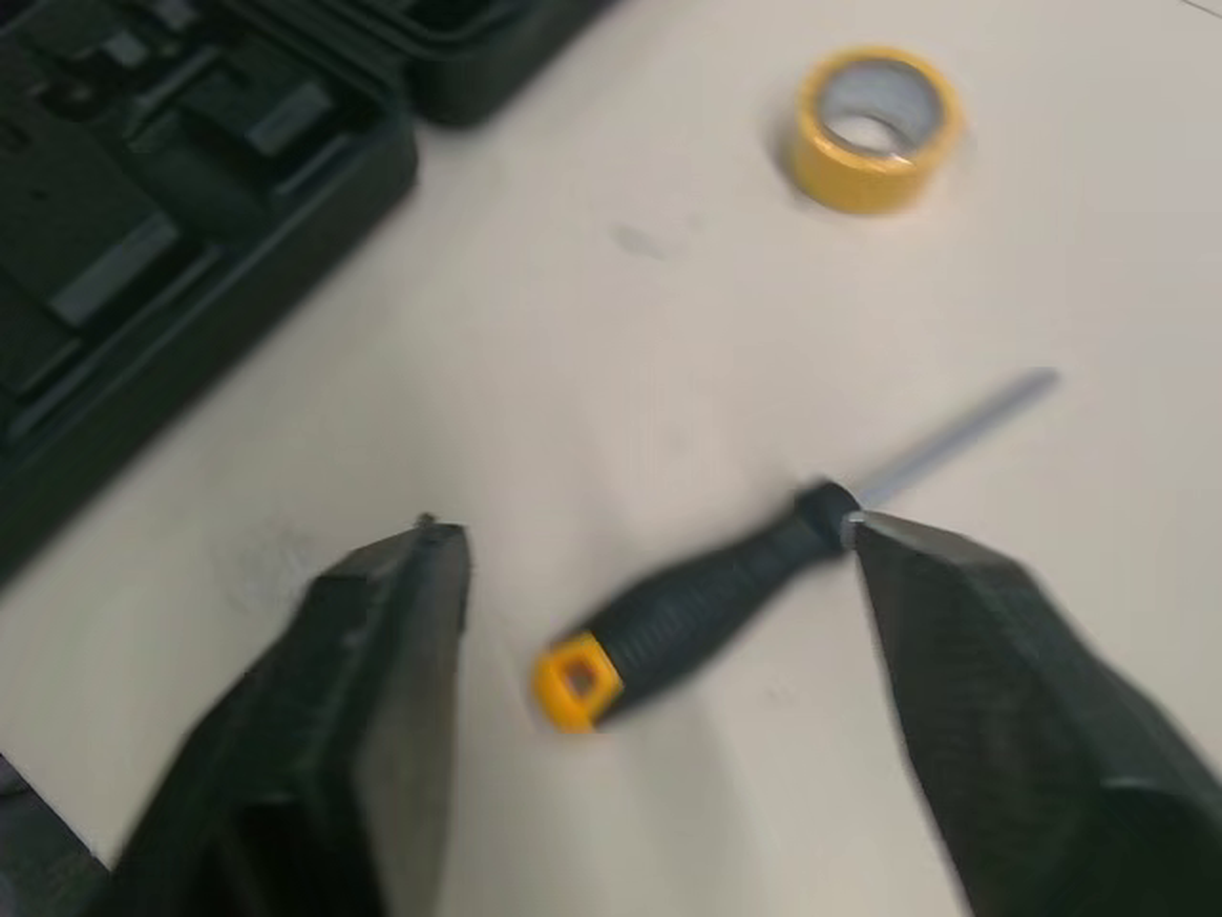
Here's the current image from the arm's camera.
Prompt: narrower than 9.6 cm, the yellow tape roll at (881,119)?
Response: Yes

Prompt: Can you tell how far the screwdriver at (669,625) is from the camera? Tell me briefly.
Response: The distance between the lens and the screwdriver at (669,625) is 15.8 cm.

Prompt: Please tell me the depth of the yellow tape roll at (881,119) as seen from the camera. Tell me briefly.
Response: Looking through the camera, the yellow tape roll at (881,119) is about 22.7 cm away.

